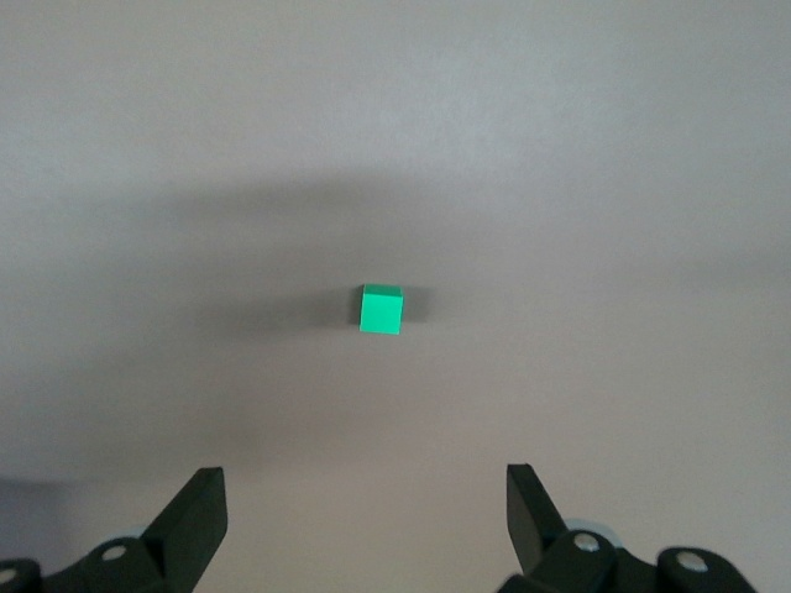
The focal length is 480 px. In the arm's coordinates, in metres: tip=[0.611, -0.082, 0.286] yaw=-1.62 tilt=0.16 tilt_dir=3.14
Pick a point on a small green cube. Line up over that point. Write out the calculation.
Small green cube: pixel (383, 302)
Going straight down, the gripper lands at: (380, 274)
Error right in the picture ≈ 0.002 m
Error up in the picture ≈ -0.019 m
Picture right, in the arm's axes = (cos(yaw), sin(yaw)) = (cos(-1.62), sin(-1.62)) = (-0.049, -0.999)
Picture up, in the arm's axes = (-sin(yaw), cos(yaw)) = (0.999, -0.049)
Move = error right × picture right + error up × picture up = 0.002 × (-0.049, -0.999) + (-0.019) × (0.999, -0.049) = (-0.019, -0.001) m
New position = tip + move = (0.611, -0.082) + (-0.019, -0.001) = (0.592, -0.083) m
Length of the move = √((-0.019)² + (-0.001)²) = 0.019 m
Lined up to begin with (within 0.02 m)? 0.019 < 0.02, so yes
